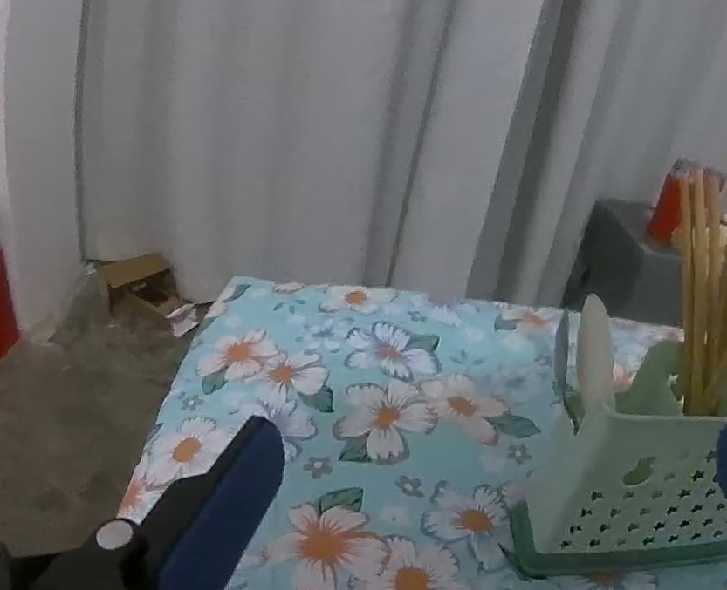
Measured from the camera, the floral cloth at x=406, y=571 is 25.5 cm away.
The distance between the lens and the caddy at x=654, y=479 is 23.0 cm.
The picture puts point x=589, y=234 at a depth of 120.5 cm.
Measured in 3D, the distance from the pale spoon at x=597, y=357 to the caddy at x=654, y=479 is 7.6 cm.
